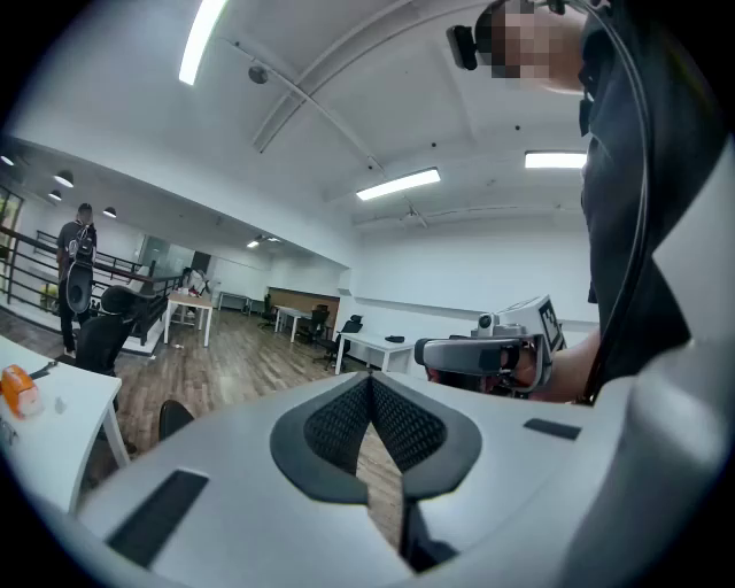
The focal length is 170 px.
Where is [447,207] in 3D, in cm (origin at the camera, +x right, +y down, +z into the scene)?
(143.7, -146.5, 274.5)

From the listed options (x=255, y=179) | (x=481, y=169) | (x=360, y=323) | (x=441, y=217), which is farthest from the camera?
(x=360, y=323)

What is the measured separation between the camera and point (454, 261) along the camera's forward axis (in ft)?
9.370

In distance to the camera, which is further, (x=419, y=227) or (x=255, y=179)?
(x=419, y=227)

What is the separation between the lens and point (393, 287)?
137.98 inches

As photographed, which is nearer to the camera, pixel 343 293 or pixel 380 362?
pixel 380 362

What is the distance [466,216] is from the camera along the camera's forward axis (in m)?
2.705

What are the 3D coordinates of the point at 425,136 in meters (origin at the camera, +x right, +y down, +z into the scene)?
(0.737, -1.918, 1.673)

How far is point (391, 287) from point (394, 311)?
19.72 inches

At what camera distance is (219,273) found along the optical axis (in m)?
5.407

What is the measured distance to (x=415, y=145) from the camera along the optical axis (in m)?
1.845

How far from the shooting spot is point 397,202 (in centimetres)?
305.6

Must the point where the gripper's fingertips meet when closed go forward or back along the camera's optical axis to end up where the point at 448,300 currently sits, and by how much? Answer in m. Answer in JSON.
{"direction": "forward", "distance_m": 2.688}

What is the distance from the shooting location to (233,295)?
5.761 m

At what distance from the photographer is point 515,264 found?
2.232 meters

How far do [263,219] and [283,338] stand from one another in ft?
10.782

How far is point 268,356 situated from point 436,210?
4153 millimetres

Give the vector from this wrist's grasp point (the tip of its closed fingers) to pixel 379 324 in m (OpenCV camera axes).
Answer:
(0.268, 0.680, 3.473)

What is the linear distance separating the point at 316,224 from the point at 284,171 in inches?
46.26

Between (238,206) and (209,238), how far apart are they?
190.88 inches

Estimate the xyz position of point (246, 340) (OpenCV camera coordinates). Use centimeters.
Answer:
(-273.9, 116.6, 341.1)

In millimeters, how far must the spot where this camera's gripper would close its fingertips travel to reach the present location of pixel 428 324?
3117

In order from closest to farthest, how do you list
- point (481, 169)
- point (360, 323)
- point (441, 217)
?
point (481, 169) → point (441, 217) → point (360, 323)

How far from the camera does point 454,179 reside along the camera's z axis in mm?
2208

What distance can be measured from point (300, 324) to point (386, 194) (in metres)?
4.181

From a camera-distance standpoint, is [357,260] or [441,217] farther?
[357,260]

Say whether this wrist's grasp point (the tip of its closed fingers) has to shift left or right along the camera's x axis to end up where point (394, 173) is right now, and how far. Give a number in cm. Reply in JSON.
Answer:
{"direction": "right", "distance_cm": 40.2}
